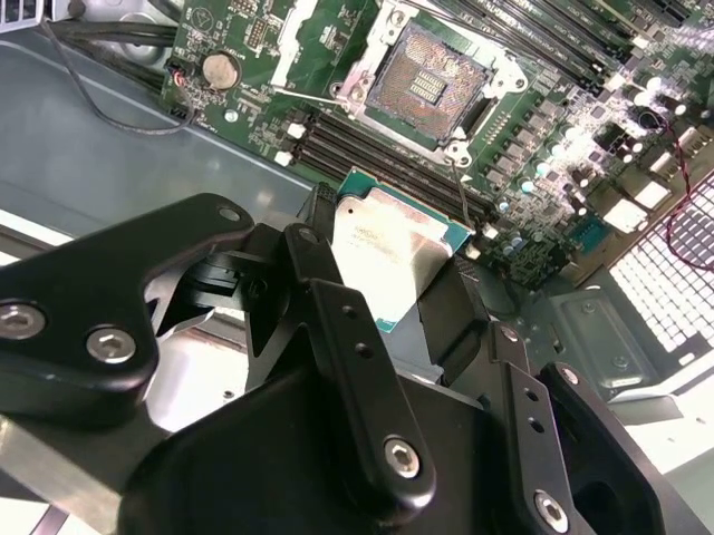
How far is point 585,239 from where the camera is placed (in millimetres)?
315

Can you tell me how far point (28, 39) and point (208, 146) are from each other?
0.113 metres

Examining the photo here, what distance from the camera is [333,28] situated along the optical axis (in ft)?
0.816

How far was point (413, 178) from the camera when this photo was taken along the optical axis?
29.8cm

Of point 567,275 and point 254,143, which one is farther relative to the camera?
point 567,275

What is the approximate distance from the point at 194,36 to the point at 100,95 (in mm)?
66

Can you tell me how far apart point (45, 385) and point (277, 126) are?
0.249 meters

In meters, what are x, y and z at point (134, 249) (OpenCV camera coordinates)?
(-0.042, -0.003, 0.083)

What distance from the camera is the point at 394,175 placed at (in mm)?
298

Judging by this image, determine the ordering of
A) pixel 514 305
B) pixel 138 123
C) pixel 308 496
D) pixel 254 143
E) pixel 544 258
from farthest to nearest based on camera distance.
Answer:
pixel 544 258, pixel 514 305, pixel 254 143, pixel 138 123, pixel 308 496

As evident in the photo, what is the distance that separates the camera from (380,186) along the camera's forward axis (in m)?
0.145

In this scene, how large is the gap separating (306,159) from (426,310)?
172mm

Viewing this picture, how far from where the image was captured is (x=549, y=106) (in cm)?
26.4

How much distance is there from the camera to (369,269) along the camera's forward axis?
0.150 meters

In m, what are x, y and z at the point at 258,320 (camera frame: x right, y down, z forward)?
(-0.024, 0.014, 0.110)

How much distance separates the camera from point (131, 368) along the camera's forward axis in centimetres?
6.2

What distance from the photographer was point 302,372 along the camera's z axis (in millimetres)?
81

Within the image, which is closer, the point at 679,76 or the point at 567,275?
the point at 679,76

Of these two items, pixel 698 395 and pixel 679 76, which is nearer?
pixel 698 395

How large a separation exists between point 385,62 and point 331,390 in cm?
22.8

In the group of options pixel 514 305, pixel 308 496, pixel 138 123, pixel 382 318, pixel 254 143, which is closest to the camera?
pixel 308 496

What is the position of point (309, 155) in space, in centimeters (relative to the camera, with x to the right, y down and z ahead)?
(-3.0, -7.2, 29.2)

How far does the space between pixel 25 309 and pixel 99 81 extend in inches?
10.14
